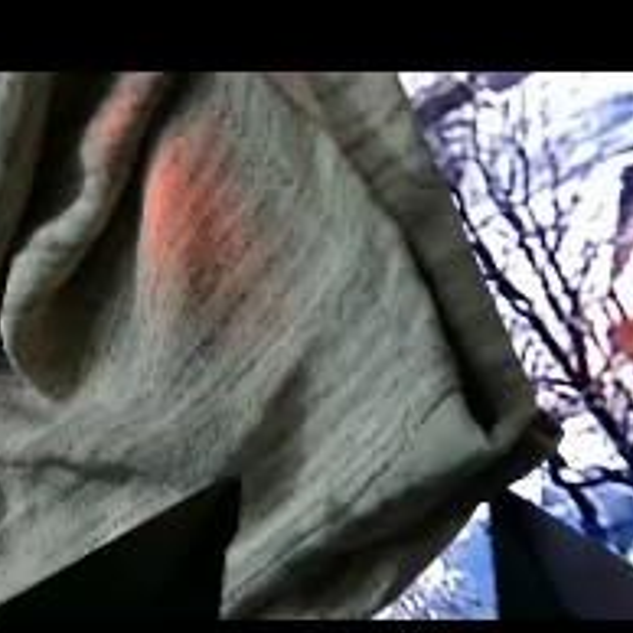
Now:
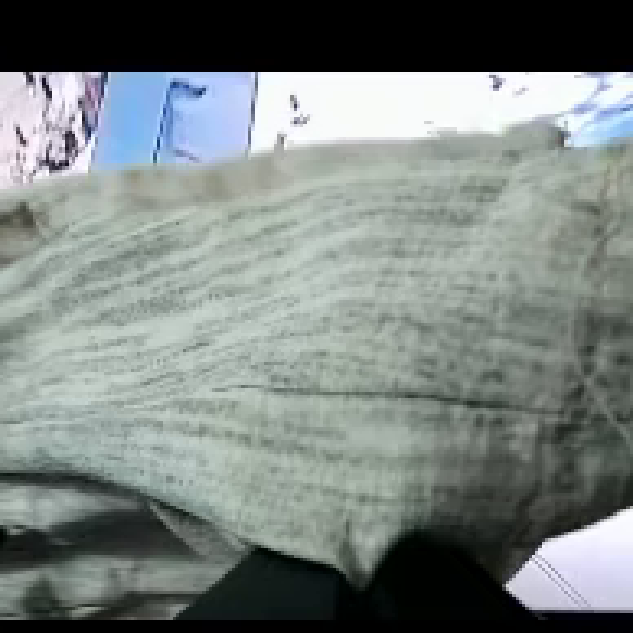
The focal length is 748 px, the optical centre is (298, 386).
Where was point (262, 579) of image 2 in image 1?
on the gripper
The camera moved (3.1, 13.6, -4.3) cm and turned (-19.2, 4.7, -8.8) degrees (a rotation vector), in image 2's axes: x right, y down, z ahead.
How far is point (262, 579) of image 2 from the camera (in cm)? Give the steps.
In image 1: it moves with the camera, so can't triangulate
Estimated depth: about 11.4 cm
